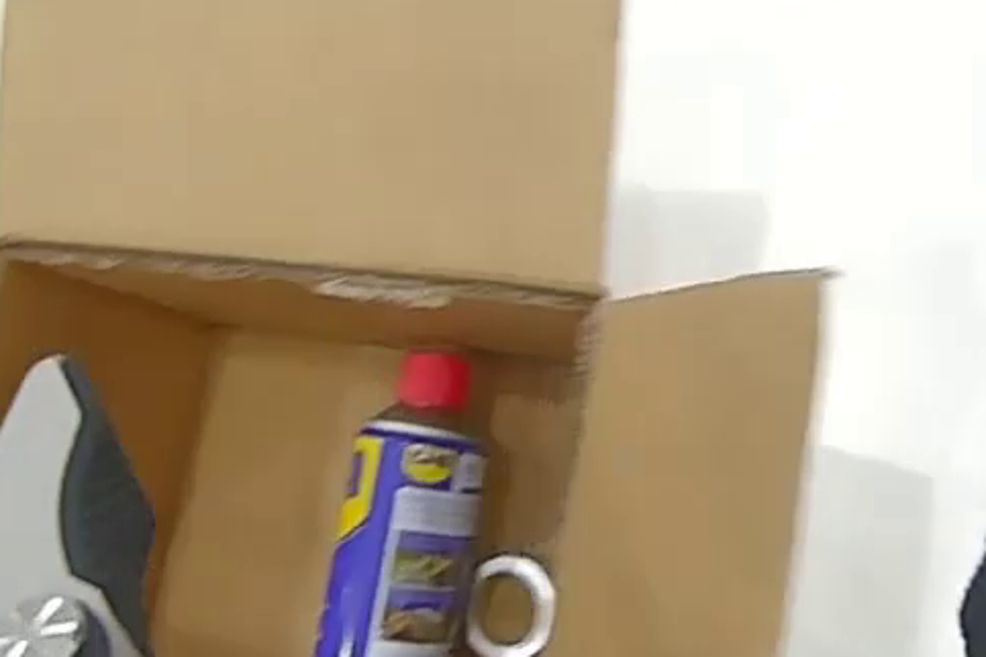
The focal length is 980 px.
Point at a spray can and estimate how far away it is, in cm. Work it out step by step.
Position in the image: (405, 523)
Edges: (333, 555), (473, 580)
Apparent size = √((473 - 333)² + (580 - 555)²) = 142 px
True size ≈ 6.5 cm
Distance from the camera = focal length · true size / apparent size = 980 · 6.5 / 142 = 44.9 cm
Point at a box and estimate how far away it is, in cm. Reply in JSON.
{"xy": [260, 178], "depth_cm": 37.5}
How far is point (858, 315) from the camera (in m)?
0.463
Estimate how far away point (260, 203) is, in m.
0.376
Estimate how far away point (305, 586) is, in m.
0.522
